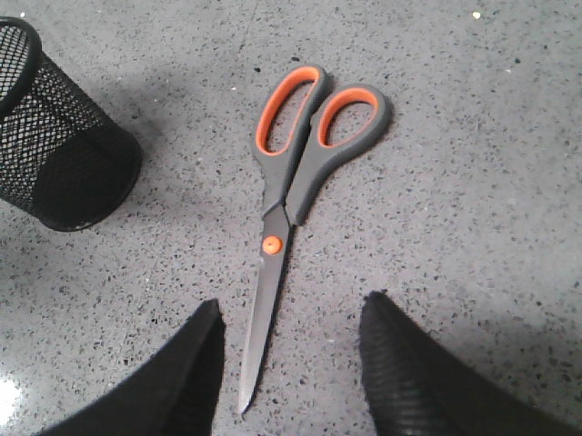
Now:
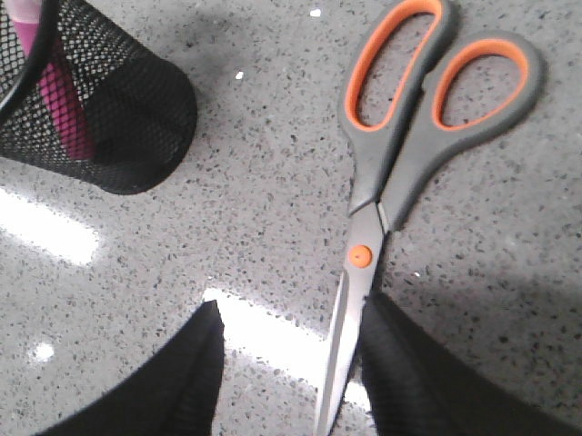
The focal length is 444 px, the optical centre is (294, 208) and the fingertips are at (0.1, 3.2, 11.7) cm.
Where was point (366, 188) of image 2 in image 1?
[275, 194]
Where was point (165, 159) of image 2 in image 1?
[110, 198]
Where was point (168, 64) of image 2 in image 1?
[120, 129]
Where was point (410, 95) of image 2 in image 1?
[302, 129]
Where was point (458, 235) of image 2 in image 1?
[345, 222]
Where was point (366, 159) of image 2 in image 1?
[273, 174]
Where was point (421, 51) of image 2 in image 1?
[307, 100]
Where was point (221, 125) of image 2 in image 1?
[159, 170]
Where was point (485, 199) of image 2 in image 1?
[361, 194]
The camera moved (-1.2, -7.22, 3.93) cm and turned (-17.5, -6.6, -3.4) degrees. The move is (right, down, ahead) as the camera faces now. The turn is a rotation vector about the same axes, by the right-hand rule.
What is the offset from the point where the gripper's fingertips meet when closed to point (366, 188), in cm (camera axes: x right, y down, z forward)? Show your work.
Same point in image 1: (275, 194)
Lens distortion: small
With the camera's turn undone = (275, 194) rotated by (17.5, 6.6, 3.4) degrees = (332, 53)
Parallax in y = 53 - 188 = -135 px
Pixels from centre = 53 - 208 = -155 px
Depth = (focal length · move down - pixels from centre · move ahead) / parallax = (444 · (-7.22) - (-155) · 3.93) / (-135) = (-3205.68 - (-609.15)) / (-135) = -2596.53 / (-135) = 19.2 cm
Right of the camera = (x - centre x) · depth / focal length = (366 - 294) · 19.2 / 444 = 3.1 cm
Down from the camera = (y - centre y) · depth / focal length = (188 - 208) · 19.2 / 444 = -0.9 cm
Offset = (right, down, depth) - fingertips = (3.1, -0.9, 19.2) - (0.1, 3.2, 11.7) = (3.0, -4.1, 7.5) cm
Between the fingers? no
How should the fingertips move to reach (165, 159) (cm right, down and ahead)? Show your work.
Same point in image 1: (110, 198)
Lens distortion: small
With the camera's turn undone = (110, 198) rotated by (17.5, 6.6, 3.4) degrees = (164, 50)
Parallax in y = 50 - 159 = -109 px
Pixels from centre = 50 - 208 = -158 px
Depth = (focal length · move down - pixels from centre · move ahead) / parallax = (444 · (-7.22) - (-158) · 3.93) / (-109) = (-3205.68 - (-620.94)) / (-109) = -2584.74 / (-109) = 23.7 cm
Right of the camera = (x - centre x) · depth / focal length = (165 - 294) · 23.7 / 444 = -6.9 cm
Down from the camera = (y - centre y) · depth / focal length = (159 - 208) · 23.7 / 444 = -2.6 cm
Offset = (right, down, depth) - fingertips = (-6.9, -2.6, 23.7) - (0.1, 3.2, 11.7) = (-7.0, -5.8, 12.0) cm
Between the fingers? no
